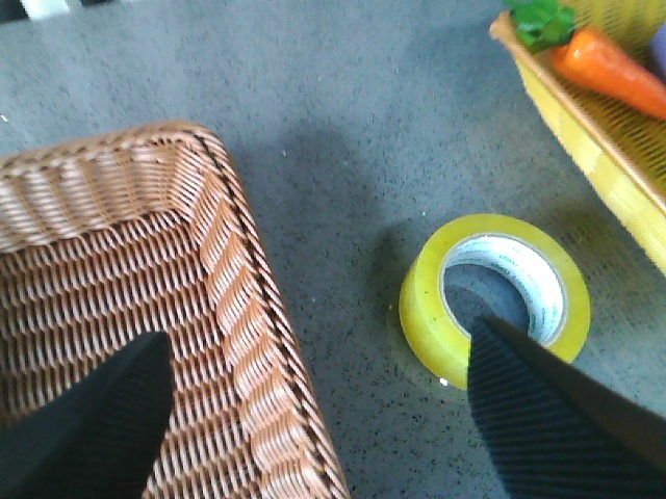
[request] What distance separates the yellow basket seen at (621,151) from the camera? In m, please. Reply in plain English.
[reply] Judging by eye, the yellow basket seen at (621,151) is 0.361m from the camera.
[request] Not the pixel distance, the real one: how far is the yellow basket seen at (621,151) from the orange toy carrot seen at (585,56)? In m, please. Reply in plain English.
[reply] The direct distance between the yellow basket seen at (621,151) and the orange toy carrot seen at (585,56) works out to 0.097m.
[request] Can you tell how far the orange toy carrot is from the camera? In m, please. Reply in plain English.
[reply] The orange toy carrot is at a depth of 0.411m.
